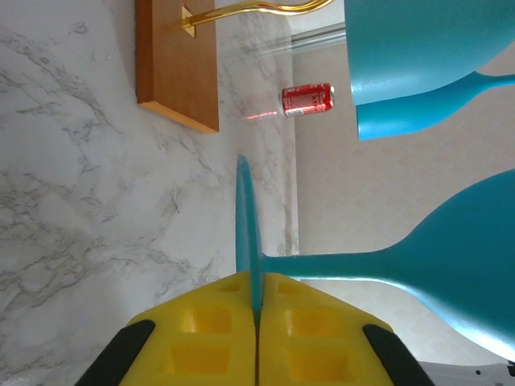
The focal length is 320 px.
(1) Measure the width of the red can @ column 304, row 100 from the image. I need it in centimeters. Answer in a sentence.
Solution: For the red can @ column 304, row 100, the width is 6.0 cm.
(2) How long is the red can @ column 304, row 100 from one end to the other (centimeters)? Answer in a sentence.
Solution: Measured along its longest side, the red can @ column 304, row 100 is about 11.7 cm.
